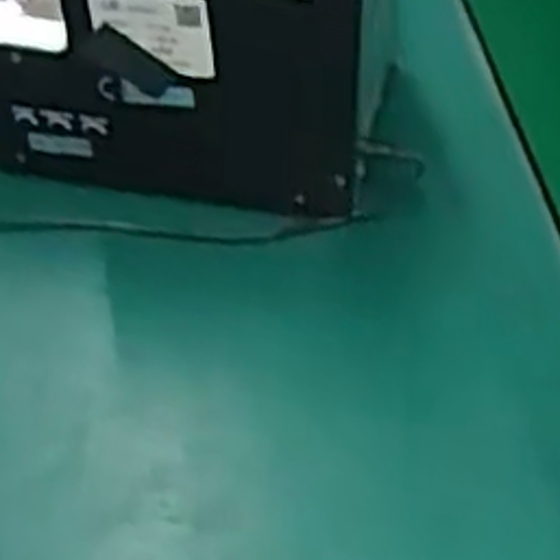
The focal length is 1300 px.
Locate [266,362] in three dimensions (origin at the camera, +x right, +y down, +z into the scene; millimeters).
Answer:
(-6, 37, 583)

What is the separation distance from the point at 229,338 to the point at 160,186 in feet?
0.300

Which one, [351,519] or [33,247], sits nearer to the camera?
[351,519]

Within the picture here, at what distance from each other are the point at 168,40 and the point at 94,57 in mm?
37

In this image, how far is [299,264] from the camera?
0.625m

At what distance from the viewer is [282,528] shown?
52.0 centimetres

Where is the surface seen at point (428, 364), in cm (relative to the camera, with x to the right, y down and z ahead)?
(6.7, 3.9, 58.6)

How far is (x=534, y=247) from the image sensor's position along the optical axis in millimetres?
633

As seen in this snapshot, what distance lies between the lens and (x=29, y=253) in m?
0.619

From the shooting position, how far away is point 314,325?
599mm

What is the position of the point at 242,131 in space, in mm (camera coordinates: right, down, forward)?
(-16, -66, 590)

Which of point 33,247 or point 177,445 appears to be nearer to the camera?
point 177,445

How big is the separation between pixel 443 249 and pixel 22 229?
0.663ft

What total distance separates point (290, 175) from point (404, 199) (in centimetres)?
7.6

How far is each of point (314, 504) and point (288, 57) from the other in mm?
188

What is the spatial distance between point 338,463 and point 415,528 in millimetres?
43

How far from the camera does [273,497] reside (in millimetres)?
530

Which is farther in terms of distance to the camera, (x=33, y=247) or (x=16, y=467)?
(x=33, y=247)

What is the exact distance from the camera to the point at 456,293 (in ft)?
2.019

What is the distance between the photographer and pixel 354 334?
0.596 meters

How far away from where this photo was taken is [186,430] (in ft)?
1.811
